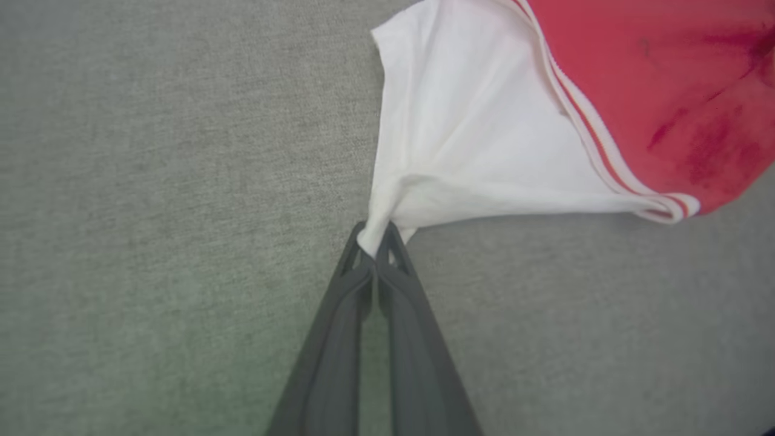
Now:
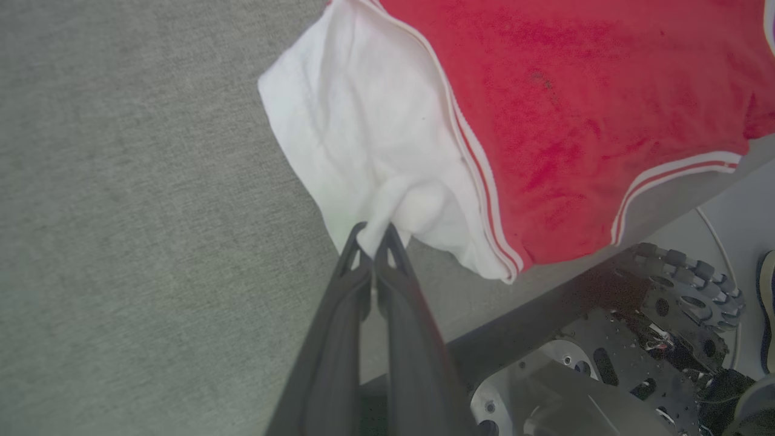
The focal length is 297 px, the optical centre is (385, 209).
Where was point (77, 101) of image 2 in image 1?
[245, 170]
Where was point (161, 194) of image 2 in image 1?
[320, 285]
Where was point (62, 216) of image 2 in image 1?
[198, 299]
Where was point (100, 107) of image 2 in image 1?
[269, 179]
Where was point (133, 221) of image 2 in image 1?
[281, 316]
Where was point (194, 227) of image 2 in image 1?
hidden
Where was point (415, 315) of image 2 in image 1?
on the gripper
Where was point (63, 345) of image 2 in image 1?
out of view
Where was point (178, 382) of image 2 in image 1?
out of view
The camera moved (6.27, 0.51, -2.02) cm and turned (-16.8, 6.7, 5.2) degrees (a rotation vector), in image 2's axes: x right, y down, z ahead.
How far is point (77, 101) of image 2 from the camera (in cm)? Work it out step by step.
Same point in image 1: (245, 170)
Lens distortion: too large to triangulate
Depth by eye ≈ 12.1 cm
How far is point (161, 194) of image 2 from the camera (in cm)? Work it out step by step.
Same point in image 1: (320, 285)
Lens distortion: small
Without the rotation = (320, 285) rotated by (16.8, -6.7, -5.2) degrees = (288, 204)
Parallax in x = 288 - 161 = 127 px
Pixels from centre = 288 - 385 = -97 px
Depth = (focal length * move right - pixels from centre * move ahead) / parallax = (297 * 6.27 - (-97) * (-2.02)) / 127 = (1862.19 - 195.94) / 127 = 1666.25 / 127 = 13.1 cm
